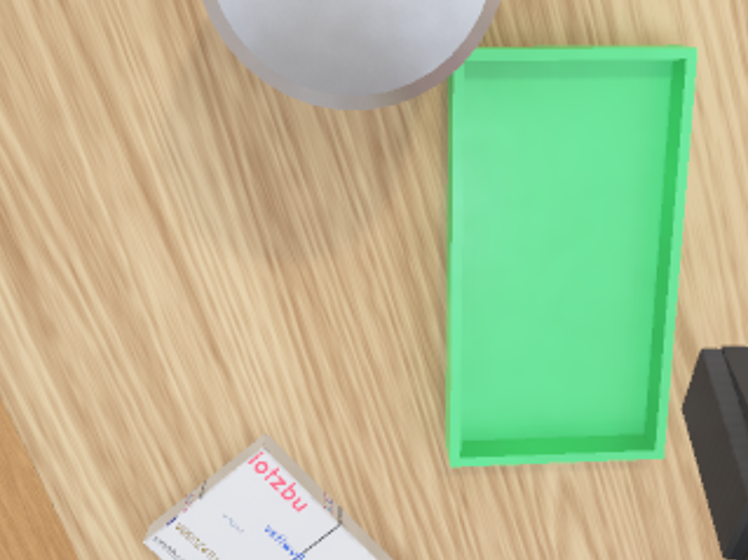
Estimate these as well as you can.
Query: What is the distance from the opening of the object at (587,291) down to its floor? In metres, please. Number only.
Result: 0.013
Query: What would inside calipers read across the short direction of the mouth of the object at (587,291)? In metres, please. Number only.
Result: 0.078
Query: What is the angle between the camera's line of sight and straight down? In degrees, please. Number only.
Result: 18
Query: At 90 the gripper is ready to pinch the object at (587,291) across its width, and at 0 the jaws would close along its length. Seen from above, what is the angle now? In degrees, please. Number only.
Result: 90
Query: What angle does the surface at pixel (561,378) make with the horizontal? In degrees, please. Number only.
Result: 0
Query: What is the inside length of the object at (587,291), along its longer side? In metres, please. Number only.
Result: 0.153
